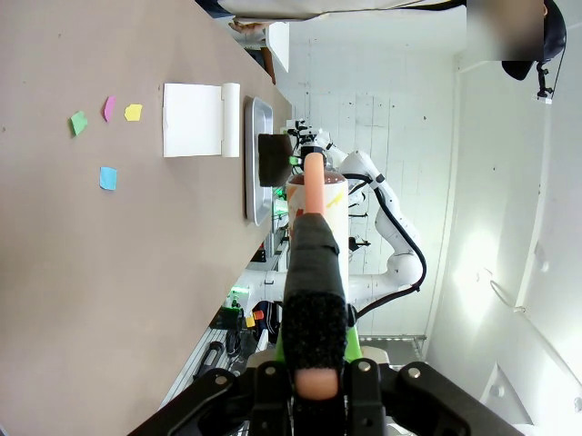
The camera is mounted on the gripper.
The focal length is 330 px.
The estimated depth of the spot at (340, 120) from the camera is 148.6 inches.
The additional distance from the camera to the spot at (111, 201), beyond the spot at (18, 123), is 5.3 inches.
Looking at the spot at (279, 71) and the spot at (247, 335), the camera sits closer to the spot at (247, 335).
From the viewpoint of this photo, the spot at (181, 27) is 16.4 inches away.
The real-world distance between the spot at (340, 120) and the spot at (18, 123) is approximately 152.0 inches.
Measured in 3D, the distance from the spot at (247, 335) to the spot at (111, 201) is 43.7 inches.
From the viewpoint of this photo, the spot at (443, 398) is 3.0 inches away.
